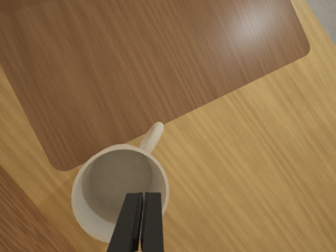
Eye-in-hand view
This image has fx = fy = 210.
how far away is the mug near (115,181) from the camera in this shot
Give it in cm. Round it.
Looking through the camera, the mug near (115,181) is about 26 cm away.
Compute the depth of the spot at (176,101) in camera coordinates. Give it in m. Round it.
The z-distance from the camera to the spot at (176,101) is 0.29 m.
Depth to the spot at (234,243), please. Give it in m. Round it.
From the viewpoint of this photo, the spot at (234,243) is 0.30 m away.
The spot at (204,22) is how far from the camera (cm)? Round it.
The camera sees the spot at (204,22) at a depth of 31 cm.
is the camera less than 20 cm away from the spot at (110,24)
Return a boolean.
False
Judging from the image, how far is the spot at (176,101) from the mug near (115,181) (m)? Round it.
The vector from the spot at (176,101) to the mug near (115,181) has a length of 0.13 m.
